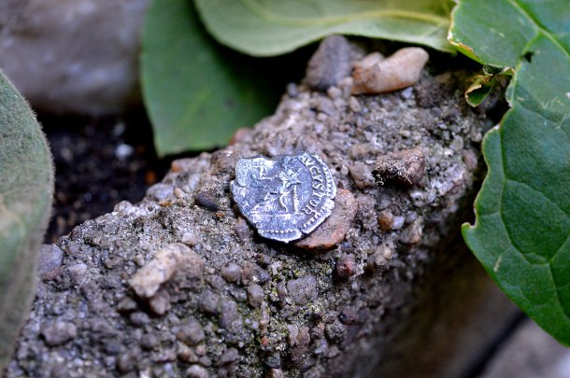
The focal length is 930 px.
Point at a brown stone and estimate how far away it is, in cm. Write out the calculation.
Location: (333, 224)
Edges: (311, 250), (354, 198)
Size in the image = √((354 − 311)² + (250 − 198)²) = 67 px
Actual size ≈ 1.1 cm
Depth = focal length × actual size / size in the image = 930 × 1.1 / 67 = 15.3 cm
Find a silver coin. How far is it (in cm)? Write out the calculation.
Location: (284, 194)
Edges: (231, 189), (334, 198)
Size in the image = √((334 − 231)² + (198 − 189)²) = 103 px
Actual size ≈ 1.7 cm
Depth = focal length × actual size / size in the image = 930 × 1.7 / 103 = 15.3 cm
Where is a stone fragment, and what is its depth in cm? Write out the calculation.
Location: (389, 71)
Edges: (352, 85), (428, 57)
Size in the image = √((428 − 352)² + (85 − 57)²) = 81 px
Actual size ≈ 1.5 cm
Depth = focal length × actual size / size in the image = 930 × 1.5 / 81 = 17.2 cm
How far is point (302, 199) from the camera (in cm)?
15.6
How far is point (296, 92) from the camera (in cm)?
18.5
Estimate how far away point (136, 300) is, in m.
0.14
